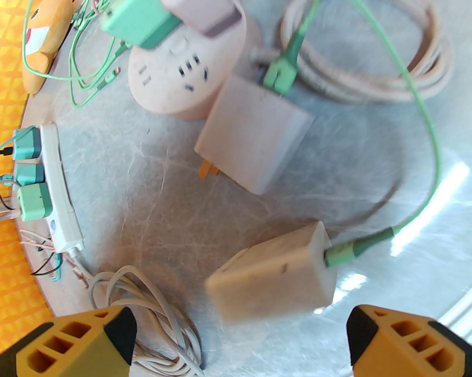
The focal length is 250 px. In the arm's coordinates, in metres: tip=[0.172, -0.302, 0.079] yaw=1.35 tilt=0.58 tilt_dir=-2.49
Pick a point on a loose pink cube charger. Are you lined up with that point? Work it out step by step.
Loose pink cube charger: pixel (273, 272)
Where the gripper would land: (229, 301)
Offset right in the image: about 0.019 m
Offset up in the image: about 0.018 m
Image right, in the arm's axes = (cos(yaw), sin(yaw)) = (cos(1.35), sin(1.35)) = (0.219, 0.976)
Image up, in the arm's axes = (-sin(yaw), cos(yaw)) = (-0.976, 0.219)
Move = offset right * image right + offset up * image up = 0.019 * (0.219, 0.976) + 0.018 * (-0.976, 0.219) = (-0.013, 0.022) m
Goal = tip + move = (0.172, -0.302) + (-0.013, 0.022) = (0.159, -0.280) m
Length of the move = sqrt((-0.013)^2 + 0.022^2) = 0.026 m
Lined up (within 0.02 m)? 0.026 >= 0.02, so no
